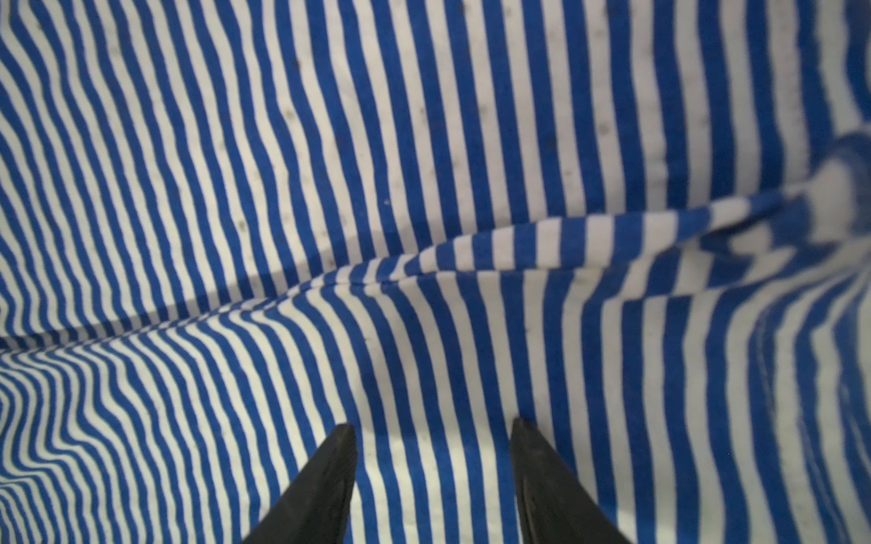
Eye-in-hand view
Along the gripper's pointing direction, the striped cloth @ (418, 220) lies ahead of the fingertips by 2.6 cm.
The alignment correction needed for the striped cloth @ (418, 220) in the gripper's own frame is 0.2 cm to the left and 5.7 cm up.
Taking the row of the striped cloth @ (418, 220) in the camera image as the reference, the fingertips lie below it.
